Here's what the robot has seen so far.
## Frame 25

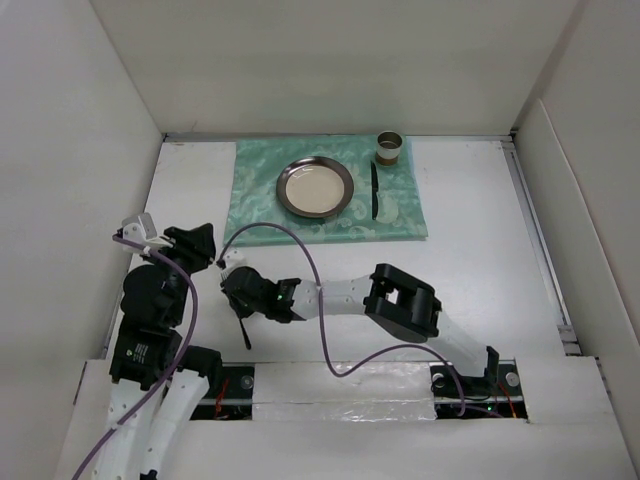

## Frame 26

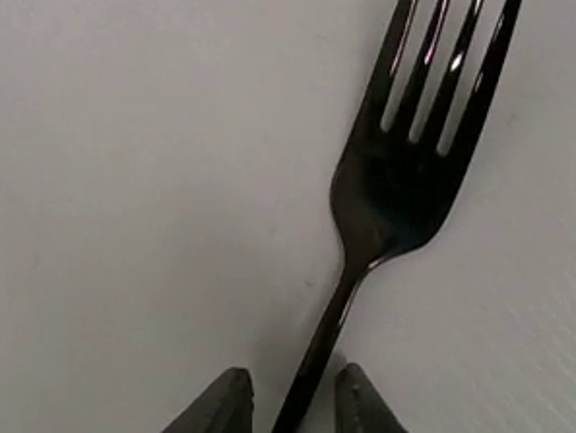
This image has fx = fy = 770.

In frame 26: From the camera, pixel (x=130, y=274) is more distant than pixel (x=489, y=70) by 1.0 in.
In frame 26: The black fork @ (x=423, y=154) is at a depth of 5.7 in.
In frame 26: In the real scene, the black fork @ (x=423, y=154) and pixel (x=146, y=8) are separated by 2.7 in, point to point.
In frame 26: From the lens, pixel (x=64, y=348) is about 6.6 in away.
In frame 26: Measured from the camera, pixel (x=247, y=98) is 6.3 in away.
